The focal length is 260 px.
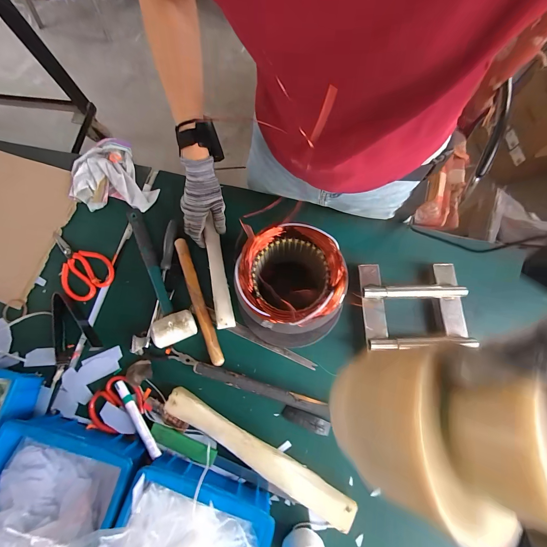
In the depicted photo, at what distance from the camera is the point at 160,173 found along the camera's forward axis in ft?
1.851

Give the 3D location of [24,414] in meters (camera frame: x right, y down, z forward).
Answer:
(-0.421, 0.237, 0.421)

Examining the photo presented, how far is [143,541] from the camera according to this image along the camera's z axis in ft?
0.990

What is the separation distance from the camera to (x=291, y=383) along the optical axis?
1.484 feet

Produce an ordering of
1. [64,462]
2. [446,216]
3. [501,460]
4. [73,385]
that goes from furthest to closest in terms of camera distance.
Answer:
[446,216] > [73,385] > [64,462] > [501,460]

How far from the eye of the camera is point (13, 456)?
369 millimetres

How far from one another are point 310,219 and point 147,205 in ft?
1.131

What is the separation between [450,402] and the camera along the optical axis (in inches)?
5.76

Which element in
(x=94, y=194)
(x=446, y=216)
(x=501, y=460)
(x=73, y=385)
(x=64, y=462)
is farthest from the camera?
(x=446, y=216)

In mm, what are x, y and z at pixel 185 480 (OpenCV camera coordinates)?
(-129, 302, 367)

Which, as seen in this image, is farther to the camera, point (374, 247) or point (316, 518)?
point (374, 247)

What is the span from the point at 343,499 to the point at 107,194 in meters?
0.711

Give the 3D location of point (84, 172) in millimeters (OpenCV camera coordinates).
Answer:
(-404, -216, 540)

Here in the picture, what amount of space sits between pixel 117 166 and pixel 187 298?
12.77 inches

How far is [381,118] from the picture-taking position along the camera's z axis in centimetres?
24.3

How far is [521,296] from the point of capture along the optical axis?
49.3 cm

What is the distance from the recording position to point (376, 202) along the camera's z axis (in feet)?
1.532

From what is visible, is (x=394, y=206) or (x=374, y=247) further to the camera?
(x=374, y=247)

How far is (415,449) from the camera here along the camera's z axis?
13.4 cm

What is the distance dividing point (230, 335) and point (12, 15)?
1397 mm

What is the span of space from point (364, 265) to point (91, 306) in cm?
53.0

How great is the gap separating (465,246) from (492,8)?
12.75 inches

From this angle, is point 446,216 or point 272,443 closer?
point 272,443
